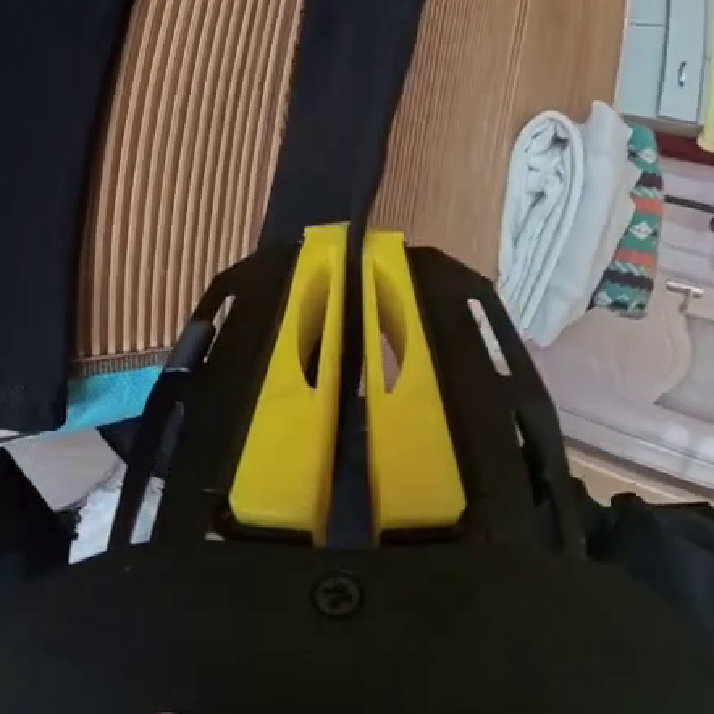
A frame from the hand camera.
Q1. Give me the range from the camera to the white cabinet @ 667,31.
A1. 4.5 feet

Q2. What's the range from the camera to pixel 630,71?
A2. 5.0 feet

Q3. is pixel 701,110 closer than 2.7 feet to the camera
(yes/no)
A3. No

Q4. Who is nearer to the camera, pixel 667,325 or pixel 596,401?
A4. Pixel 667,325

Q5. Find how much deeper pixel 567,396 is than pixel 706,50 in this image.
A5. 4.6 feet

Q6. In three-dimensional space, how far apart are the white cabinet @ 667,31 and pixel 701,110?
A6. 1.3 feet

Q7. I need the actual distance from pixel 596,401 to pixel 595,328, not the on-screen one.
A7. 1.5 feet

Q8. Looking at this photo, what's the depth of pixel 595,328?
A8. 8.2 feet

